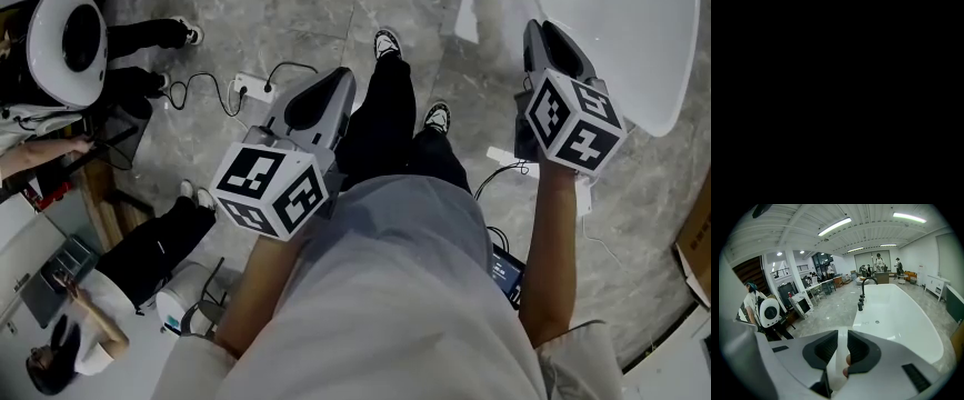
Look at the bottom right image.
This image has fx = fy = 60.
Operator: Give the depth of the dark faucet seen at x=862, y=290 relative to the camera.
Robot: 78.6 centimeters
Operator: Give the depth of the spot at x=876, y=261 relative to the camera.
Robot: 220.3 centimeters
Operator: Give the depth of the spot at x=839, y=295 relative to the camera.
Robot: 274.2 centimeters
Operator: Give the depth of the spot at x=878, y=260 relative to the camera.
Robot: 210.5 centimeters
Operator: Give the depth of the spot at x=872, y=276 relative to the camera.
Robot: 469.8 centimeters
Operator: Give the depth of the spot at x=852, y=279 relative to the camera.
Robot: 570.8 centimeters
